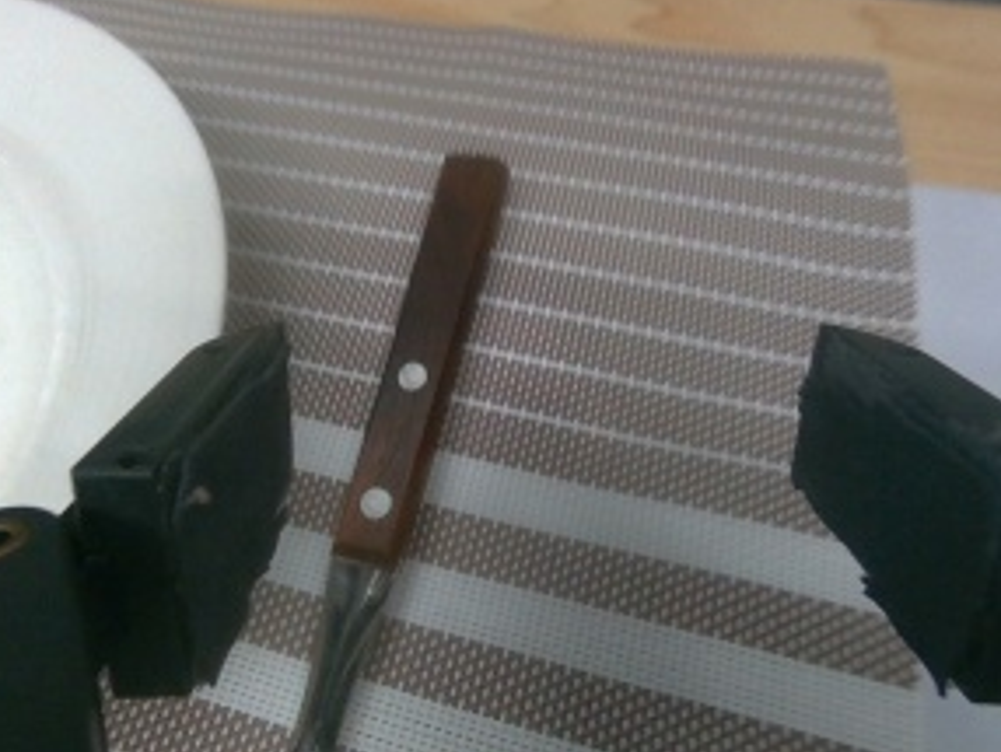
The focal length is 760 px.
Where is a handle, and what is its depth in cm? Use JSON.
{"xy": [383, 494], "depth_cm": 14.5}
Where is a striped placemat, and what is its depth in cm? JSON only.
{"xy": [635, 613], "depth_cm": 13.8}
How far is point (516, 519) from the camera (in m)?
0.148
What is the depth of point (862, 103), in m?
0.207
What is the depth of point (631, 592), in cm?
14.0
